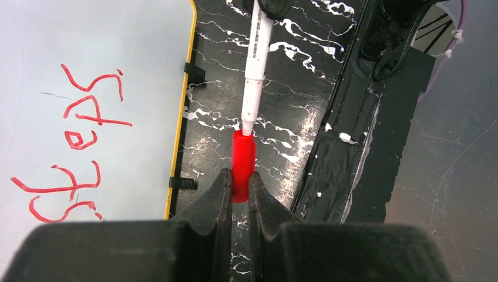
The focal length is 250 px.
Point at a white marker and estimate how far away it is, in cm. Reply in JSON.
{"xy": [262, 23], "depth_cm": 10.8}
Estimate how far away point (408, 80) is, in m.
0.384
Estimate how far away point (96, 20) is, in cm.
24.0
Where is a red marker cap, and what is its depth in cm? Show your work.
Pixel: (242, 142)
Opposite edges: (242, 202), (244, 135)
Span in the image = √((244 − 242)² + (202 − 135)²) = 67 px
Actual span ≈ 3.7 cm
Depth = focal length × actual span / span in the image = 250 × 3.7 / 67 = 13.8 cm
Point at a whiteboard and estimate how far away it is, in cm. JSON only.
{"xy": [96, 53], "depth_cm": 24.0}
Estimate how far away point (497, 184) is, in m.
0.364
